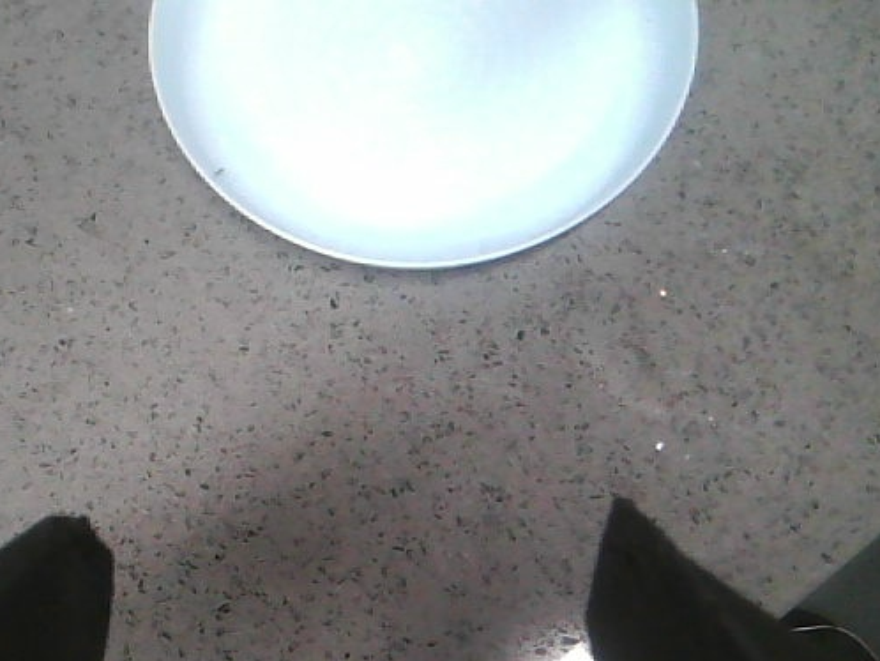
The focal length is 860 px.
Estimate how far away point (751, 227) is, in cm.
28.7
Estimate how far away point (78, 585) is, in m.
0.101
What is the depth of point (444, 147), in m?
0.299
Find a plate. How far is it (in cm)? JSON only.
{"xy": [398, 133], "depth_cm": 30.2}
